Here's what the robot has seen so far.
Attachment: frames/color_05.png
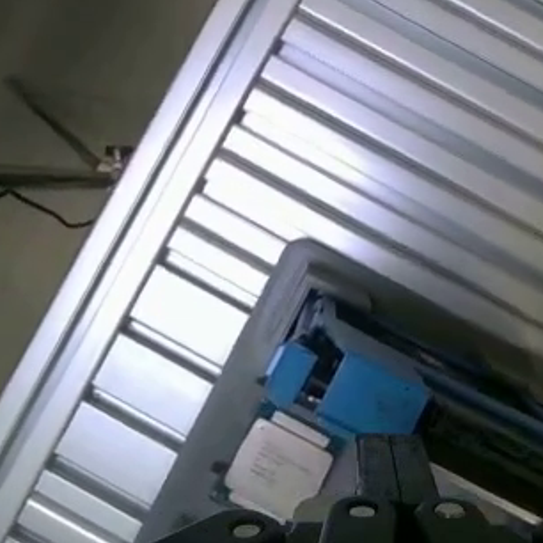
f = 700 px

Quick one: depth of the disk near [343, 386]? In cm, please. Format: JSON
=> {"answer_cm": 18.7}
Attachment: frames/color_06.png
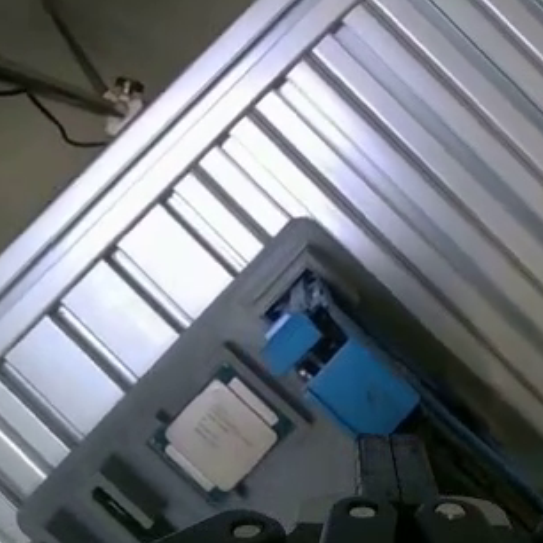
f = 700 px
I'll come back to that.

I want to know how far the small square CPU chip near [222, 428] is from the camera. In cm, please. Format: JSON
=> {"answer_cm": 32.3}
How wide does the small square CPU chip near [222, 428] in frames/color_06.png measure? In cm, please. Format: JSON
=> {"answer_cm": 5.0}
